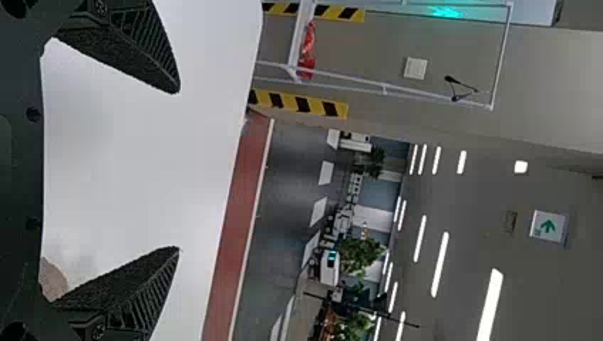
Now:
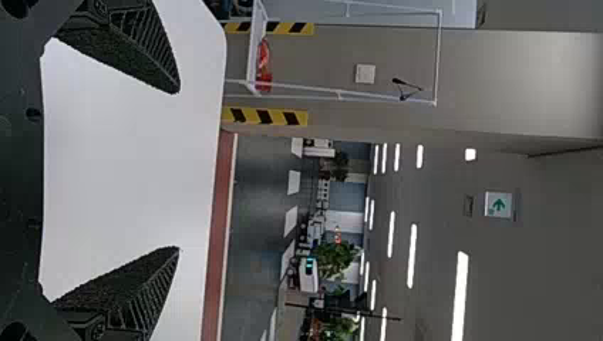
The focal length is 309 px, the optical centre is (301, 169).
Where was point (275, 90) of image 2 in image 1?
[316, 78]
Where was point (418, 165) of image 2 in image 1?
[459, 171]
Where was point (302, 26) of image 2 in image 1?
[352, 12]
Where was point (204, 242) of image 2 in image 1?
[213, 241]
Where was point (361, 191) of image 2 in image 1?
[394, 189]
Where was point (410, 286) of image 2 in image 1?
[434, 295]
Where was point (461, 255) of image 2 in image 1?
[495, 273]
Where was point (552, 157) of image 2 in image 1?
out of view
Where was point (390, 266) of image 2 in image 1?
[414, 271]
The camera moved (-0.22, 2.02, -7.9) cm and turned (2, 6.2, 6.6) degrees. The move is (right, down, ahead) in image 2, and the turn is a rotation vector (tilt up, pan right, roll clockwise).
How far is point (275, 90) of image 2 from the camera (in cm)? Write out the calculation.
In image 1: (316, 78)
Lens distortion: small
With the camera's turn undone = (316, 78) rotated by (-2, -6.2, -6.6) degrees = (273, 90)
Parallax in x = 273 − 275 = -2 px, too small to triangulate
Depth ≈ 207.5 cm
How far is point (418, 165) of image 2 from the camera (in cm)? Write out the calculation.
In image 1: (459, 171)
Lens distortion: small
With the camera's turn undone = (459, 171) rotated by (-2, -6.2, -6.6) degrees = (419, 166)
Parallax in x = 419 − 418 = 1 px, too small to triangulate
Depth ≈ 626.9 cm
